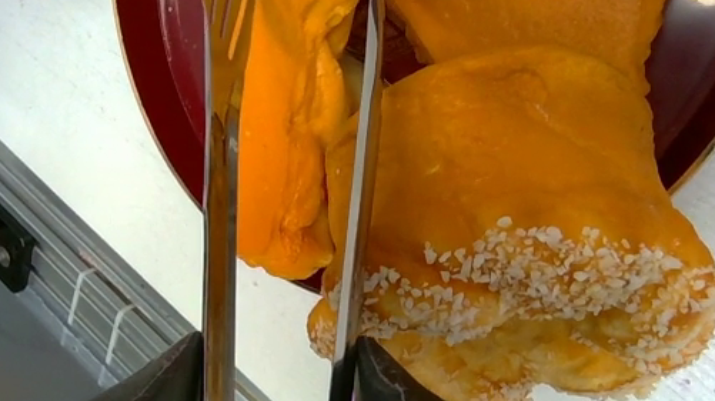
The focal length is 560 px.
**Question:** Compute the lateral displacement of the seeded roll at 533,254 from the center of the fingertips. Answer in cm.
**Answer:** right: 6.1 cm

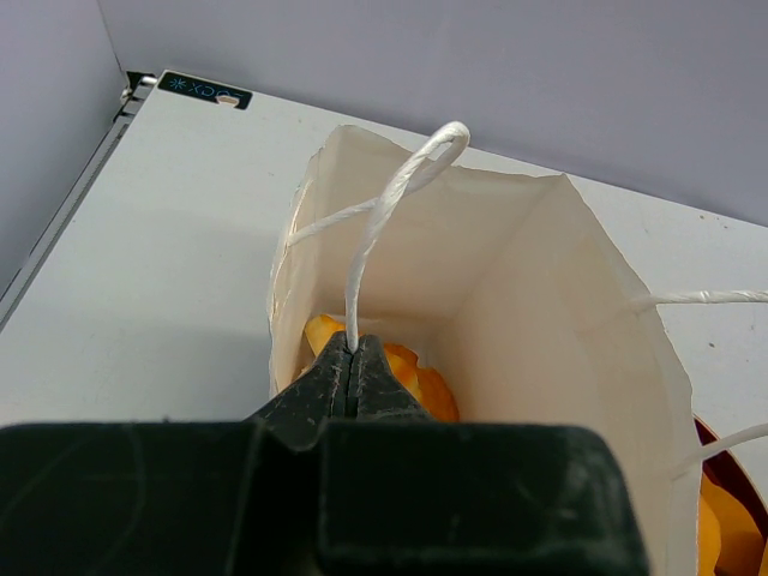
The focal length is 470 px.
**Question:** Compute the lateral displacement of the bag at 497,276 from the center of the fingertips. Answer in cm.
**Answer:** right: 8.3 cm

